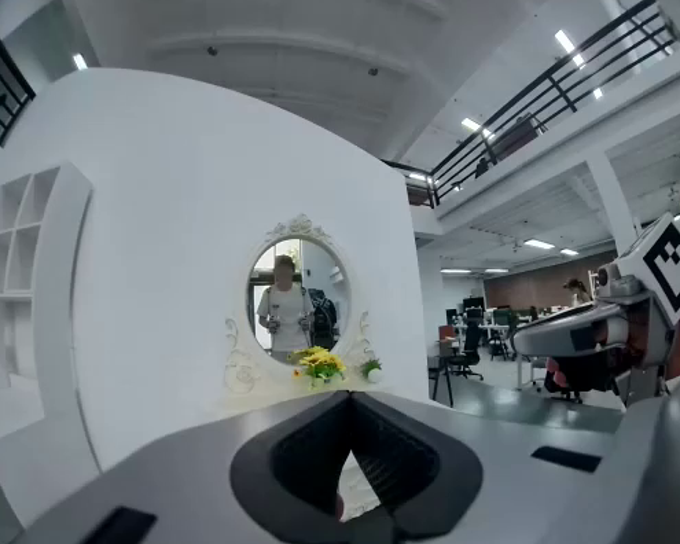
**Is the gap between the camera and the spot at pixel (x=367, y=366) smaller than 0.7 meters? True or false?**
false

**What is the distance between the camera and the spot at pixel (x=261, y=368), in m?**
approx. 0.8 meters

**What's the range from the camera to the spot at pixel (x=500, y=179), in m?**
approx. 2.2 meters

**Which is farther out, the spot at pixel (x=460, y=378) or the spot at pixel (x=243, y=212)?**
the spot at pixel (x=460, y=378)

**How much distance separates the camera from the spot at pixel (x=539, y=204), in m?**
approx. 2.3 meters

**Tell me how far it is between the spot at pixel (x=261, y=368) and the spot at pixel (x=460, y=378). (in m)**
approx. 3.8 meters

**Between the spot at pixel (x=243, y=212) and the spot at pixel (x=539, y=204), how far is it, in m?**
approx. 3.8 meters

